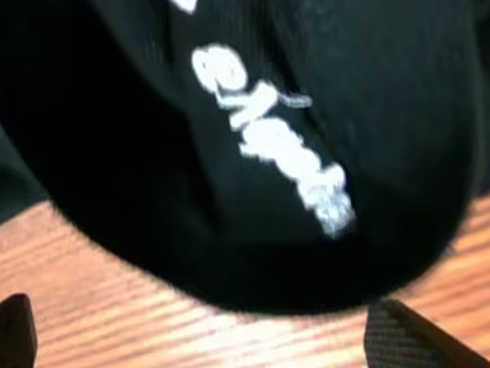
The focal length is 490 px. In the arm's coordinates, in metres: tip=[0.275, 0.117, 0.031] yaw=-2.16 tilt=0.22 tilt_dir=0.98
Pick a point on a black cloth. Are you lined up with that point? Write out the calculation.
Black cloth: pixel (378, 17)
Going straight down, the gripper lands at: (248, 202)
Error right in the image ≈ 0.025 m
Error up in the image ≈ 0.054 m
Image right, in the arm's axes = (cos(yaw), sin(yaw)) = (cos(-2.16), sin(-2.16)) = (-0.556, -0.831)
Image up, in the arm's axes = (-sin(yaw), cos(yaw)) = (0.831, -0.556)
Move = error right * image right + error up * image up = 0.025 * (-0.556, -0.831) + 0.054 * (0.831, -0.556) = (0.031, -0.051) m
Goal = tip + move = (0.275, 0.117) + (0.031, -0.051) = (0.306, 0.066) m
Length of the move = sqrt(0.031^2 + (-0.051)^2) = 0.060 m
Lined up (within 0.02 m)? 0.060 >= 0.02, so no
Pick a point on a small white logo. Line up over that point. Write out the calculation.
Small white logo: pixel (271, 143)
Going straight down, the gripper lands at: (248, 202)
Error right in the image ≈ 0.007 m
Error up in the image ≈ 0.027 m
Image right, in the arm's axes = (cos(yaw), sin(yaw)) = (cos(-2.16), sin(-2.16)) = (-0.556, -0.831)
Image up, in the arm's axes = (-sin(yaw), cos(yaw)) = (0.831, -0.556)
Move = error right * image right + error up * image up = 0.007 * (-0.556, -0.831) + 0.027 * (0.831, -0.556) = (0.019, -0.021) m
Goal = tip + move = (0.275, 0.117) + (0.019, -0.021) = (0.294, 0.096) m
Length of the move = sqrt(0.019^2 + (-0.021)^2) = 0.028 m
Already lined up (within 0.02 m)? 0.028 >= 0.02, so no
